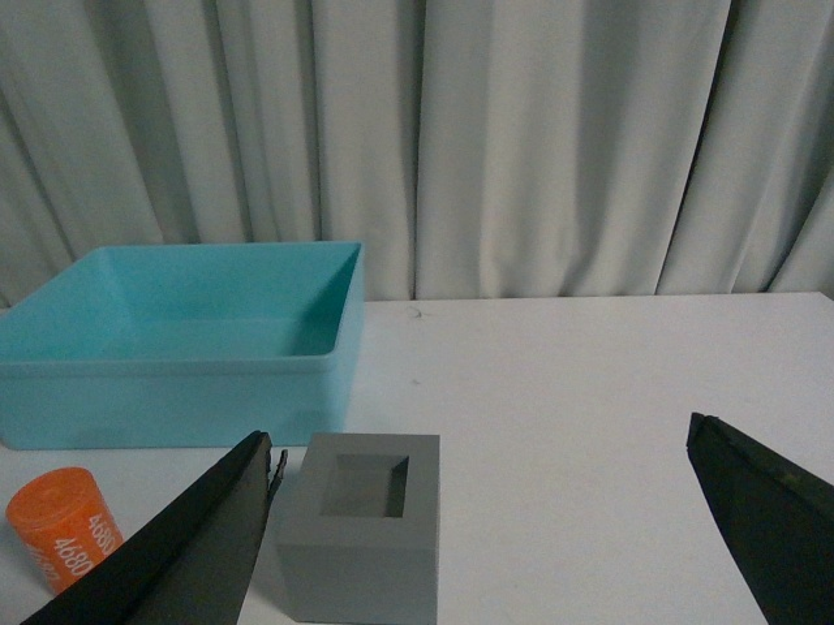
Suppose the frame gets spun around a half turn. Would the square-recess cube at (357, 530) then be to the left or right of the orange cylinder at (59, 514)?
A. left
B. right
A. left
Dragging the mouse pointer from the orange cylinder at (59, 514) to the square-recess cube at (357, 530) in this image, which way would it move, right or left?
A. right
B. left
A. right
